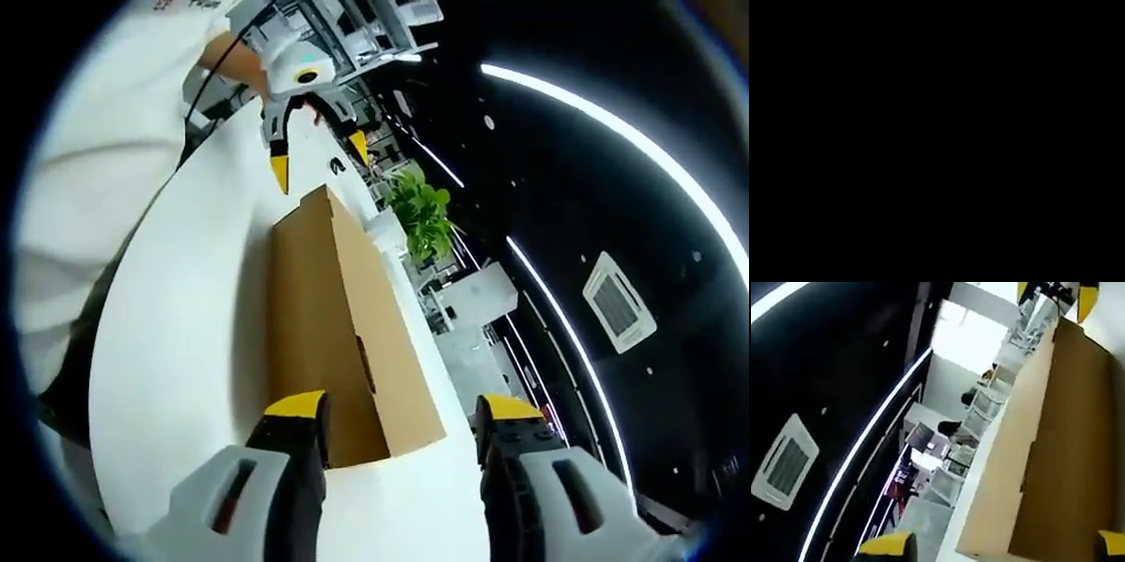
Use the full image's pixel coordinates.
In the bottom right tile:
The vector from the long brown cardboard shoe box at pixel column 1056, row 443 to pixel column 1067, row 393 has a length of 0.06 m.
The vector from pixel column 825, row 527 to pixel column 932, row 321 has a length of 5.17 m.
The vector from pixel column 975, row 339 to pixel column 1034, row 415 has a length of 5.47 m.
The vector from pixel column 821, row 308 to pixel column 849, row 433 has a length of 2.36 m.
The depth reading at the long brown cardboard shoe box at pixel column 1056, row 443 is 0.16 m.
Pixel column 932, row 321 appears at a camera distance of 5.31 m.
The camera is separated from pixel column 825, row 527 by 4.15 m.
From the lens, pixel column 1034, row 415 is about 0.19 m away.
